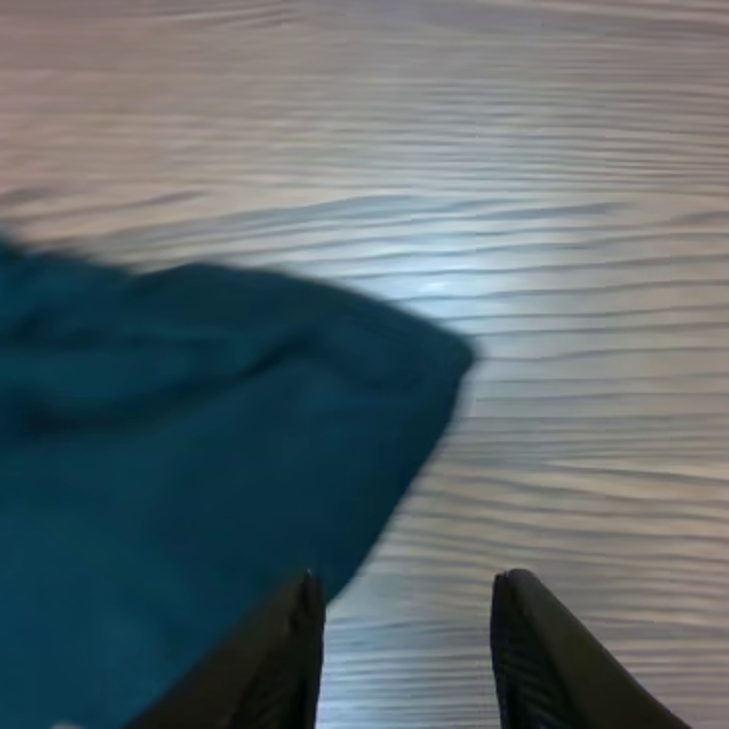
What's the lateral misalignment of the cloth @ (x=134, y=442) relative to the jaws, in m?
0.12 m to the left
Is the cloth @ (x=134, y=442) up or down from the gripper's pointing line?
down
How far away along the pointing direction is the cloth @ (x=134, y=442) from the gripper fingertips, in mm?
173 mm
